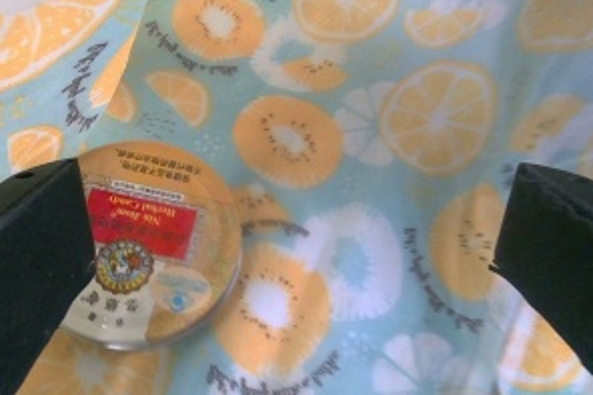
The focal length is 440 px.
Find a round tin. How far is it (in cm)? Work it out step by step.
Location: (165, 225)
Edges: (145, 347), (165, 145)
Apparent size = sqrt((165 - 145)**2 + (347 - 145)**2) = 203 px
True size ~ 6.9 cm
Depth = focal length * true size / apparent size = 440 * 6.9 / 203 = 15.0 cm
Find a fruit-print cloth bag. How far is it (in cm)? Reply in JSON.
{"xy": [365, 93], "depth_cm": 20.1}
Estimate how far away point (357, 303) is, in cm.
16.6
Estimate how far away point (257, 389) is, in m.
0.15
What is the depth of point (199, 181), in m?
0.15
